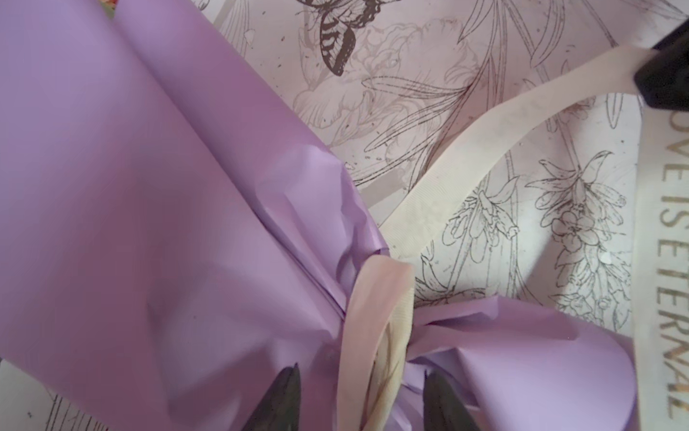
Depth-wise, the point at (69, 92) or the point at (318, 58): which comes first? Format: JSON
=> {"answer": "point at (69, 92)"}
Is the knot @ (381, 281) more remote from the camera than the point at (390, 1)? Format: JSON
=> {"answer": false}
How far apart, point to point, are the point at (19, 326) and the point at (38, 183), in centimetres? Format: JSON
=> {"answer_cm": 4.4}
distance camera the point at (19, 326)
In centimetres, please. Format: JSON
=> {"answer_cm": 11.1}
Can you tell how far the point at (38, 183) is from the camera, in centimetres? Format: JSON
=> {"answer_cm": 10.9}
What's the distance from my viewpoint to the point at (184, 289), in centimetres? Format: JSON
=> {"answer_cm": 10.5}
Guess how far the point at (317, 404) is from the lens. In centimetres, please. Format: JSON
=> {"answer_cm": 11.7}
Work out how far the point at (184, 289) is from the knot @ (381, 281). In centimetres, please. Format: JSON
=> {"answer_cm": 6.4}
